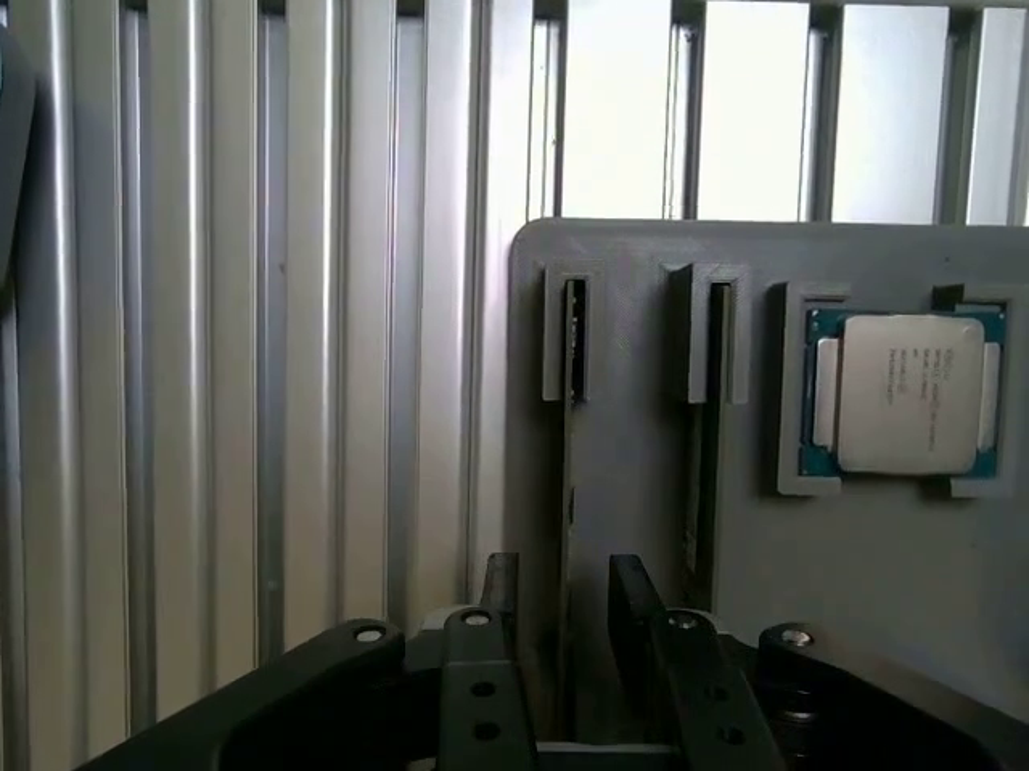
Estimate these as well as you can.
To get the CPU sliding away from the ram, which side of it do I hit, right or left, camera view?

left

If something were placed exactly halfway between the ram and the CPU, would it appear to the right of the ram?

yes

